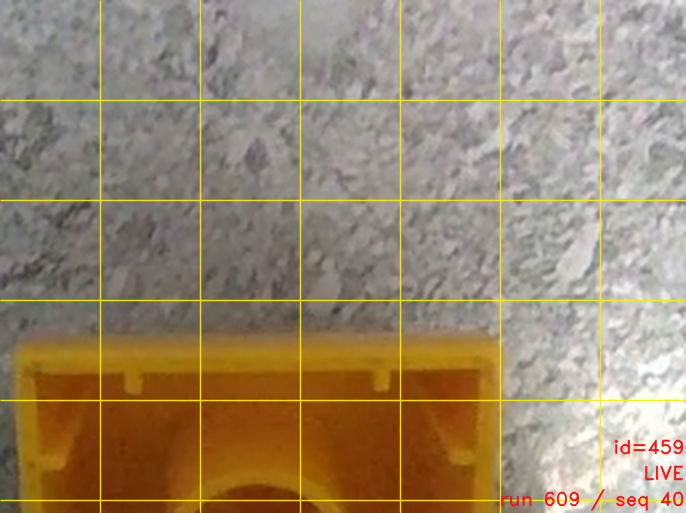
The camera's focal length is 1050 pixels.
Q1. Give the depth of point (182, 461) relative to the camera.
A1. ~7.7cm

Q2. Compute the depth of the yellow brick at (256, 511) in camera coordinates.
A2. ~8.3cm

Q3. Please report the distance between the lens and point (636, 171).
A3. ~9.4cm

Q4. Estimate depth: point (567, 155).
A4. ~9.3cm

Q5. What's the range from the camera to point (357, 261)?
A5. ~9.3cm

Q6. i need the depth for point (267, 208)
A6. ~9.0cm

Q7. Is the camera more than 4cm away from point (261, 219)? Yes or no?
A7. yes

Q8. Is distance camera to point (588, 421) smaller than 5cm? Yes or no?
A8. no

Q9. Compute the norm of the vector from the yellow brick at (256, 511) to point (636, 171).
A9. ~4.4cm

